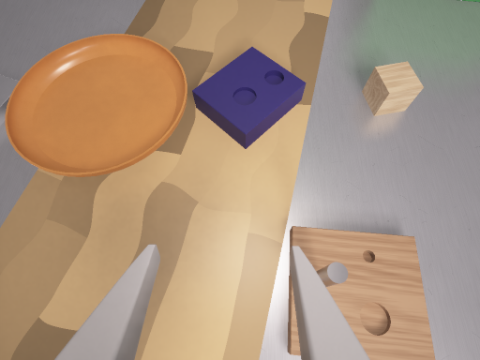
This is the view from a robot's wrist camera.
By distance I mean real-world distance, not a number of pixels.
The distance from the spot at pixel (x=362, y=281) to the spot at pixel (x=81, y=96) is 28.7 centimetres.
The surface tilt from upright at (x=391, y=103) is 0 deg.
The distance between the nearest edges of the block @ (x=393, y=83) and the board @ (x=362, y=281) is 11.4 centimetres.
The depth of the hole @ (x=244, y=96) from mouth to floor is 0.4 centimetres.
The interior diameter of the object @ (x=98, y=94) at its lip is 15.4 centimetres.
